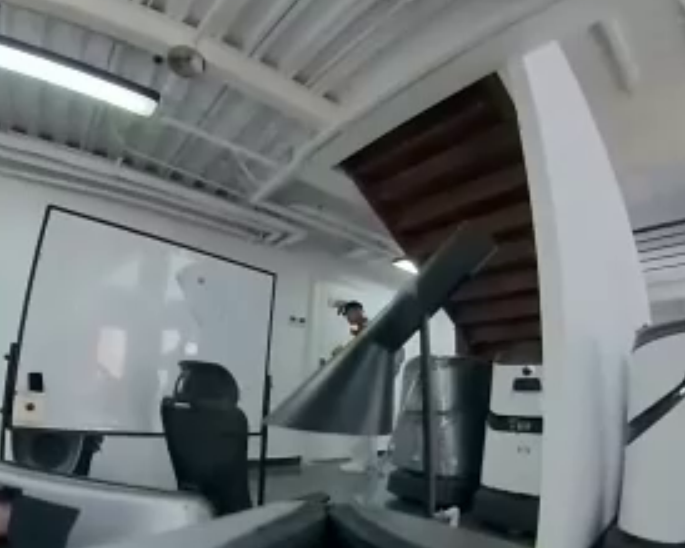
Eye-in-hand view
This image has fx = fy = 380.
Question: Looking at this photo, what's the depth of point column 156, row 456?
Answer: 2.77 m

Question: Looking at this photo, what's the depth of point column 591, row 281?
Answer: 1.65 m

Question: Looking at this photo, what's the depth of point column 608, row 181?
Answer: 2.91 m

